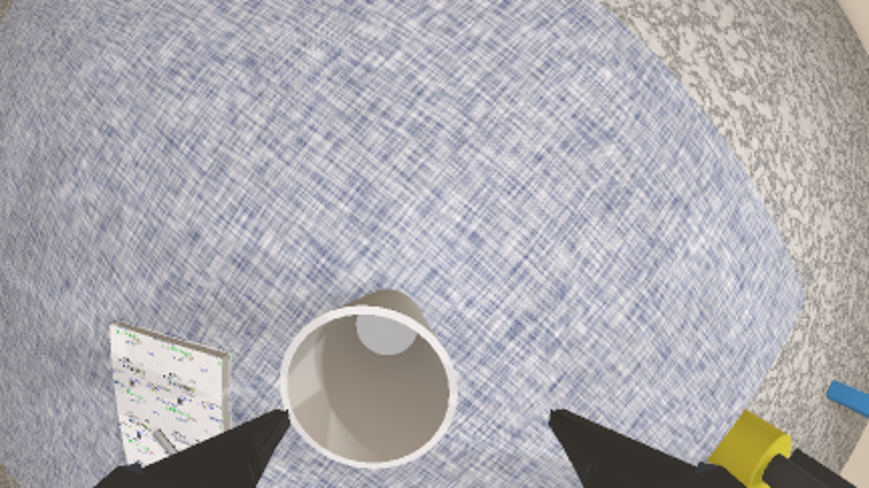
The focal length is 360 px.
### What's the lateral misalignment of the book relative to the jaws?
Left 19.4 cm

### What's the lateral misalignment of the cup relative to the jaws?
Left 2.8 cm

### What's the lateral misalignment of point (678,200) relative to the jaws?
Right 20.3 cm

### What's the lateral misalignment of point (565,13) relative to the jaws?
Right 11.3 cm

